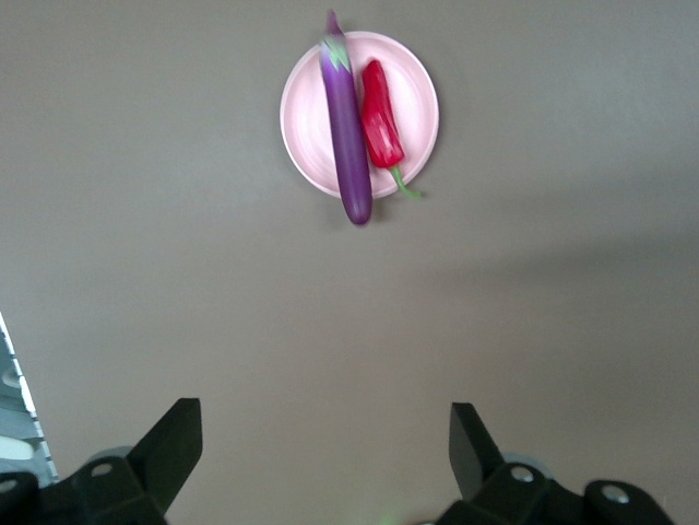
Q: Distance, the chili @ (380, 114) to the eggplant @ (346, 132) (metres)? Answer in a sentence.
A: It's about 0.047 m.
Q: is the pink plate @ (417, 94) closer than 0.9 m to the camera
True or false?
A: true
Q: i need the depth for the eggplant @ (346, 132)
In metres, please. Tell me briefly.
A: Close to 0.497 m.
